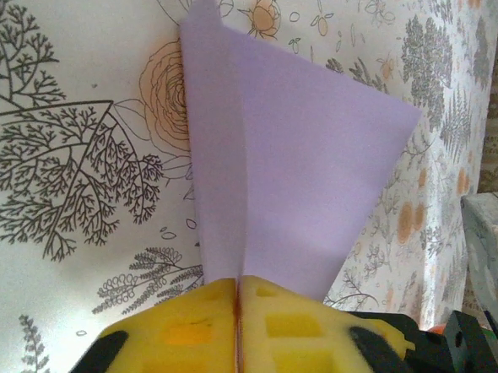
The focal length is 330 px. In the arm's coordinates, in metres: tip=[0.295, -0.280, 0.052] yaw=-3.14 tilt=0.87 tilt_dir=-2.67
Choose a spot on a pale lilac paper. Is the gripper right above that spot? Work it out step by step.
Pale lilac paper: pixel (269, 138)
Spot straight below the gripper: (166, 262)
Error right in the picture ≈ 0.040 m
Error up in the picture ≈ 0.044 m
Picture right, in the arm's axes = (cos(yaw), sin(yaw)) = (cos(-3.14), sin(-3.14)) = (-1.000, -0.002)
Picture up, in the arm's axes = (-sin(yaw), cos(yaw)) = (0.002, -1.000)
Move = error right × picture right + error up × picture up = 0.040 × (-1.000, -0.002) + 0.044 × (0.002, -1.000) = (-0.040, -0.044) m
Goal = tip + move = (0.295, -0.280) + (-0.040, -0.044) = (0.255, -0.324) m
Length of the move = √((-0.040)² + (-0.044)²) = 0.059 m
Lined up (within 0.02 m)? 0.059 ≥ 0.02, so no
